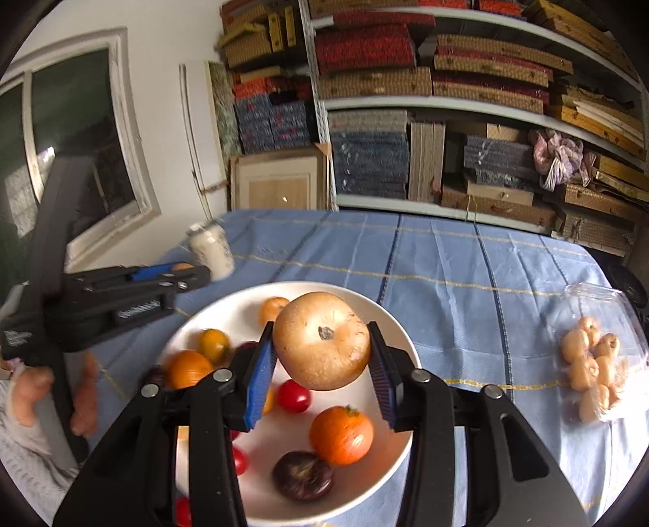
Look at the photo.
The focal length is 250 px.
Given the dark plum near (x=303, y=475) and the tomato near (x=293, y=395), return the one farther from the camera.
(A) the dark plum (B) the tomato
B
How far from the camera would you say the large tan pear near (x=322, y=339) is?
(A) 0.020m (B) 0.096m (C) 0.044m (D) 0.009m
B
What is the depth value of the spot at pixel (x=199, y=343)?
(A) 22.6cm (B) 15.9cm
A
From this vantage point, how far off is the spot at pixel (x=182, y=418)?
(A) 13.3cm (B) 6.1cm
B
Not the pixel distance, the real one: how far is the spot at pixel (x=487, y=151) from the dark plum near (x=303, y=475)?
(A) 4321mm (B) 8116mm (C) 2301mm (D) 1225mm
D
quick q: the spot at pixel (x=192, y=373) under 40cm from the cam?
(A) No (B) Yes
B
